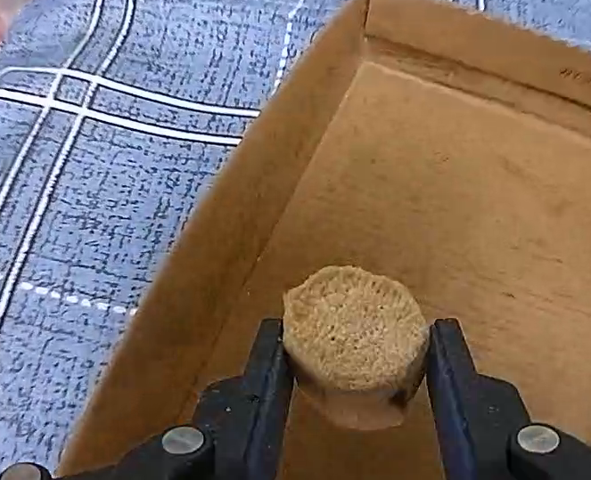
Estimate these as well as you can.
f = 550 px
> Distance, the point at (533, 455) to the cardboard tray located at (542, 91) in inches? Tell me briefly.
My estimate is 6.5 inches.
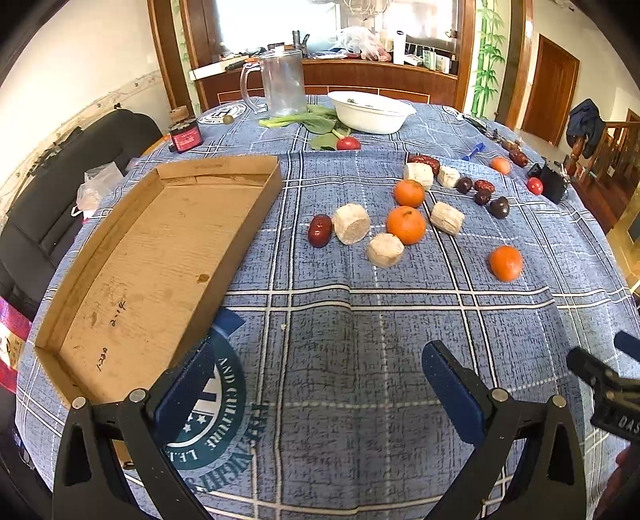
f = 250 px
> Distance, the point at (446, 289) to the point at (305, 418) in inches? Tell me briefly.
My estimate is 5.7 inches.
